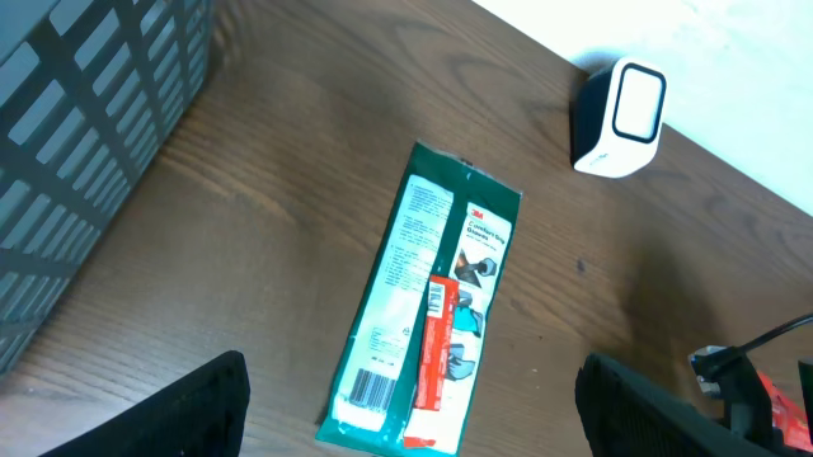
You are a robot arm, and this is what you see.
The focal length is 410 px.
> Quick one: in the image, is the green pack down or up from the white barcode label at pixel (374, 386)?
Up
> Which way must the white barcode label move, left or right in the image, to line up with the gripper?
Right
> Would the fingertips end up short of the white barcode label if the gripper moved forward exactly 28 cm? Answer yes or no.
No
> Which way do we move the green pack to line it up with the gripper, right or left in the photo?
Left
